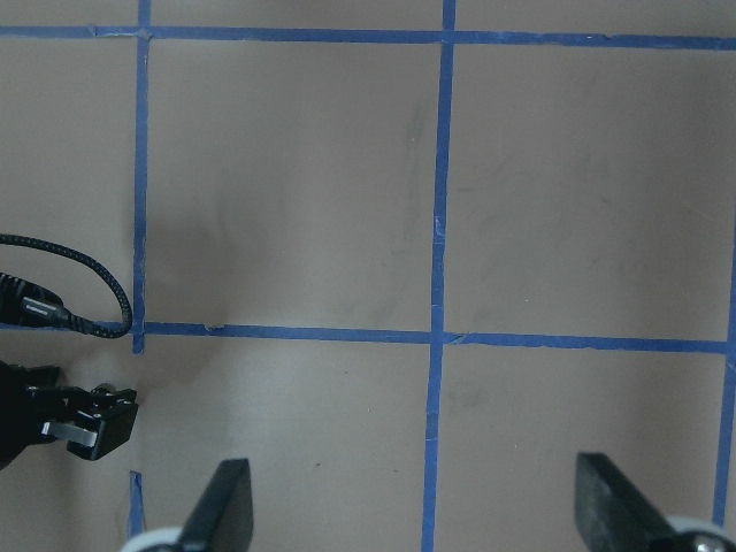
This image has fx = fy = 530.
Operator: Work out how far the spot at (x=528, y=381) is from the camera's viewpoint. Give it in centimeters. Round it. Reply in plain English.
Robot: From the lens, the spot at (x=528, y=381) is about 44 cm away.
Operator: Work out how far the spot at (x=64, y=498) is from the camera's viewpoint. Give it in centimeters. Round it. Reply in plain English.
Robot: From the lens, the spot at (x=64, y=498) is about 46 cm away.
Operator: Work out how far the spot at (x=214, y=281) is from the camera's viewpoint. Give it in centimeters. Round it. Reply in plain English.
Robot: From the lens, the spot at (x=214, y=281) is about 44 cm away.
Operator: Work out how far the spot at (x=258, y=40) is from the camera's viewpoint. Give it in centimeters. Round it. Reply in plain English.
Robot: From the lens, the spot at (x=258, y=40) is about 43 cm away.
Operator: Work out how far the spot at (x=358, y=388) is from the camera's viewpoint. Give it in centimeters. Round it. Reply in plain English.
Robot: From the lens, the spot at (x=358, y=388) is about 44 cm away.
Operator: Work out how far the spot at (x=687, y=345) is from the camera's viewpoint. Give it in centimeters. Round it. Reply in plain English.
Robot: From the lens, the spot at (x=687, y=345) is about 43 cm away.
